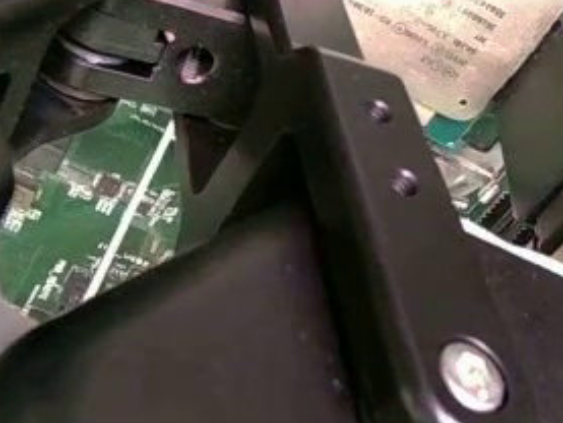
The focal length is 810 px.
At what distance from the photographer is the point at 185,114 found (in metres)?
0.12

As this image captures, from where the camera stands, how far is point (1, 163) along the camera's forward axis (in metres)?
0.07

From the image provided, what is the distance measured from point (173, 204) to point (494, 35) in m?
0.09

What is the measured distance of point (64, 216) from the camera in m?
0.20

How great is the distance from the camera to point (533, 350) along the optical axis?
0.08 metres

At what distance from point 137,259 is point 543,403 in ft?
0.46

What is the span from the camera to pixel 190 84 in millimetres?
115

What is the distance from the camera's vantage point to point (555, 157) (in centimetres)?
13.3

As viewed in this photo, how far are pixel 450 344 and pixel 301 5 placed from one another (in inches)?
2.21

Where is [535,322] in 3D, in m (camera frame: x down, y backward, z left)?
(0.012, -0.086, -0.027)

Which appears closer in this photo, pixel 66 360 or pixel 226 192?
pixel 66 360

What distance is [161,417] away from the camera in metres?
0.06

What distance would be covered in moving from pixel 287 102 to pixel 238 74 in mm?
21

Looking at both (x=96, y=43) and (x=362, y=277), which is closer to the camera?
(x=362, y=277)

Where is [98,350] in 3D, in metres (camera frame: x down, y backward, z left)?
(0.010, -0.064, 0.013)

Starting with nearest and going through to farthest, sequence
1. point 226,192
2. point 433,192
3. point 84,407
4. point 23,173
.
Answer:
point 84,407 → point 433,192 → point 226,192 → point 23,173

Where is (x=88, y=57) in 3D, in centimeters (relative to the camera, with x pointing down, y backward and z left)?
(-2.0, -10.9, 2.5)

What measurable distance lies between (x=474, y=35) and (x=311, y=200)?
0.07 meters

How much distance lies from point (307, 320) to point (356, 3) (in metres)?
0.08

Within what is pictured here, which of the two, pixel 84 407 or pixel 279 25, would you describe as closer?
pixel 84 407

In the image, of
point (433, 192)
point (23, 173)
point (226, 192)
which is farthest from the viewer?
point (23, 173)

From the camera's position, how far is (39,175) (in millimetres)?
188

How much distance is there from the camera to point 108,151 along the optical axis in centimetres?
18.2
